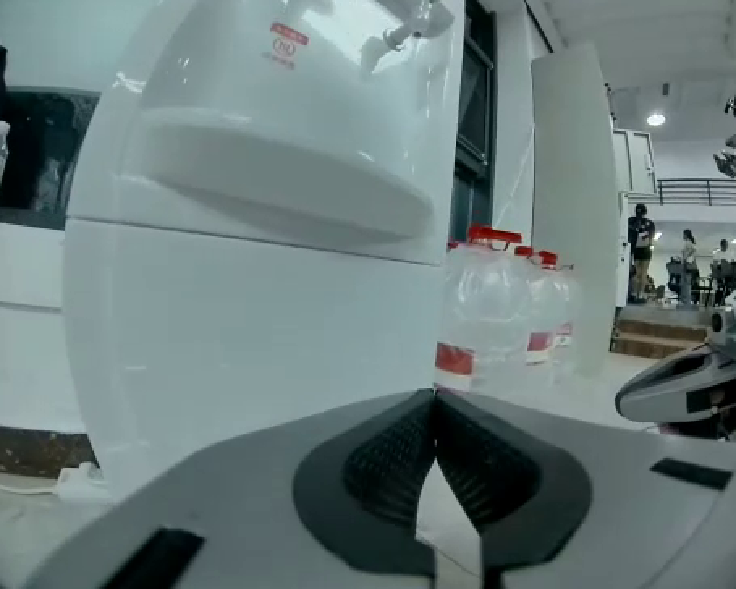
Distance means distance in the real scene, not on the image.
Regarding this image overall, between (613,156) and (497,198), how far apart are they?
65.1 centimetres

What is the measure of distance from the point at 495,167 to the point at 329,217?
1430 millimetres

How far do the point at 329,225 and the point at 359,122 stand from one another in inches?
4.43

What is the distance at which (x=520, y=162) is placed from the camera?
1.033 m

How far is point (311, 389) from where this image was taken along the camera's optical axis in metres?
0.177

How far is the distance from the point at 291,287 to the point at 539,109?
1587 mm

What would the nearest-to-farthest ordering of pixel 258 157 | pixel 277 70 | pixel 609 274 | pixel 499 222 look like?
pixel 258 157
pixel 277 70
pixel 609 274
pixel 499 222

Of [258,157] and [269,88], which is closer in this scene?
[258,157]

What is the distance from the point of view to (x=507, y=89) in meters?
1.044

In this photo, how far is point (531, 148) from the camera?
97.3 centimetres

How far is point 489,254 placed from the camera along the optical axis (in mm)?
448

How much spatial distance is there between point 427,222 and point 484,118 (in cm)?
150.9

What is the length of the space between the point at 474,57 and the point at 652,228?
3914mm

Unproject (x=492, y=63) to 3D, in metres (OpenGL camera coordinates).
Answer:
(0.751, 1.556, -1.070)

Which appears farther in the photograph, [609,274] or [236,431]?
[609,274]

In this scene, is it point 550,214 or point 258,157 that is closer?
point 258,157

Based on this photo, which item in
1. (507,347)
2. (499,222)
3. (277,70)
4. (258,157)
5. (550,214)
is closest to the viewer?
(258,157)

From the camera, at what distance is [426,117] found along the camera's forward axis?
226mm

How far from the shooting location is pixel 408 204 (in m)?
0.173

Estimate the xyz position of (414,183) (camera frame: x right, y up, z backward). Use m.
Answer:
(0.044, 0.113, -0.229)

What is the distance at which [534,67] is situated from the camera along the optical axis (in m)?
0.873

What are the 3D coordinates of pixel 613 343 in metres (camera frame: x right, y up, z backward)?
(1.521, -0.377, -1.064)

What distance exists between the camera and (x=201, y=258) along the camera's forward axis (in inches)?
5.01
